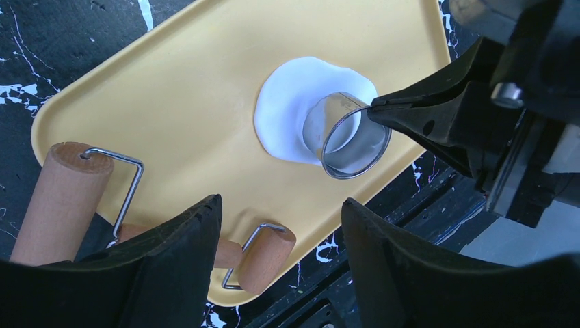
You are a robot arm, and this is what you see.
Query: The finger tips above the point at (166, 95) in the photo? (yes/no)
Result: No
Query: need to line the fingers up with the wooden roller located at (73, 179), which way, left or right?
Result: Left
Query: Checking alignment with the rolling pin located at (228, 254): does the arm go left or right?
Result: Left
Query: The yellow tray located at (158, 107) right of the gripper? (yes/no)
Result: No
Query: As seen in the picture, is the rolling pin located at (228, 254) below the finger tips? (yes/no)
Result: Yes
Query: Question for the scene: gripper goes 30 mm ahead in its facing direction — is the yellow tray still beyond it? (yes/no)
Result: Yes
